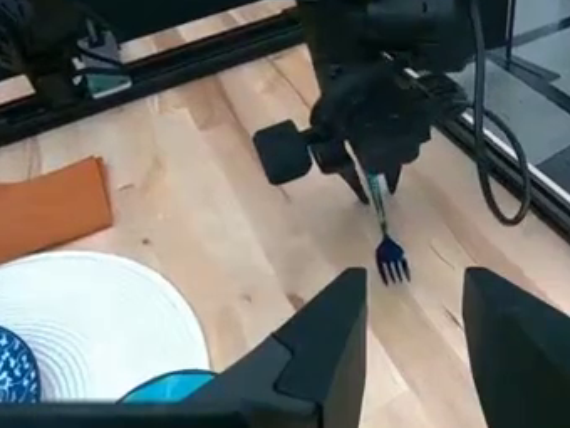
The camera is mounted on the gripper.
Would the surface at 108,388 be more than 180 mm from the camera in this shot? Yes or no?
yes

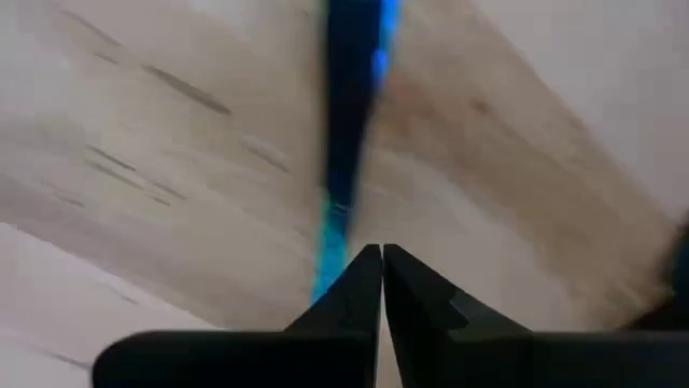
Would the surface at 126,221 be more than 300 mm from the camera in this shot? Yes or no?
no

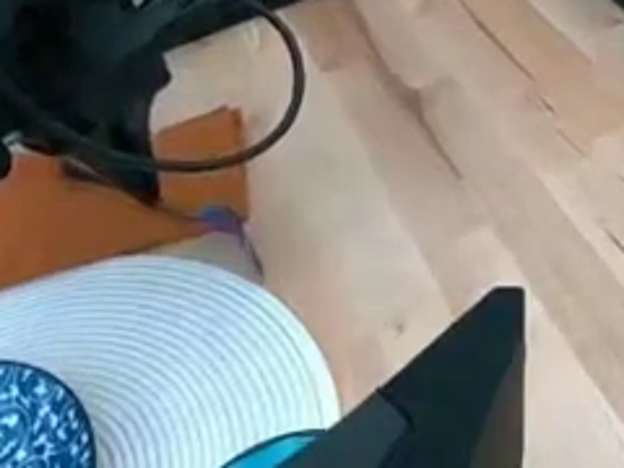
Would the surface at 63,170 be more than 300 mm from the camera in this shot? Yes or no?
yes

